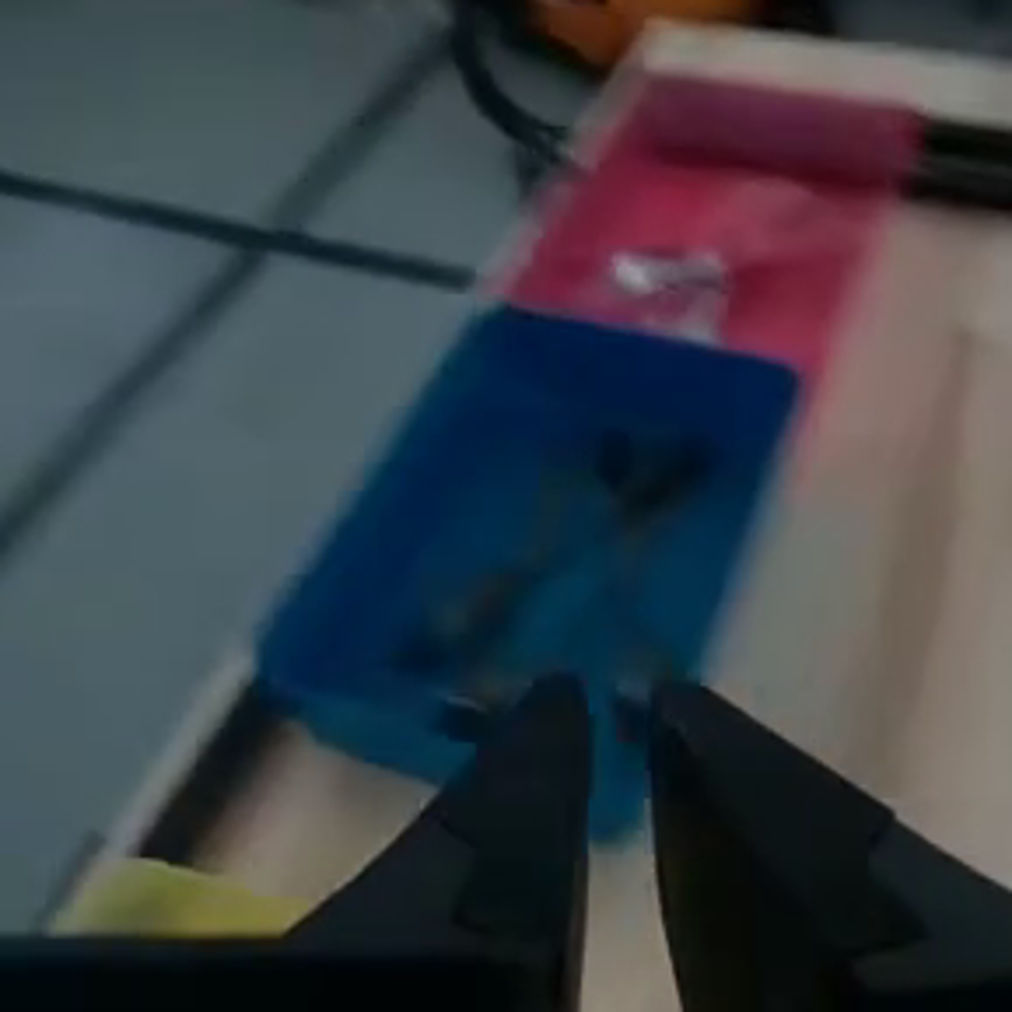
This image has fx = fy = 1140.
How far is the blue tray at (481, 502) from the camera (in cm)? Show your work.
Real span ≈ 18.4 cm
Opposite edges: (366, 487), (715, 614)
Span in pixels = sqrt((715 - 366)^2 + (614 - 487)^2) = 371 px
Distance from the camera = focal length * real span / span in pixels = 1140 * 18.4 / 371 = 56.5 cm
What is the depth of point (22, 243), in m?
2.268
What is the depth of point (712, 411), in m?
0.584
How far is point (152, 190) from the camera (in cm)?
234.6
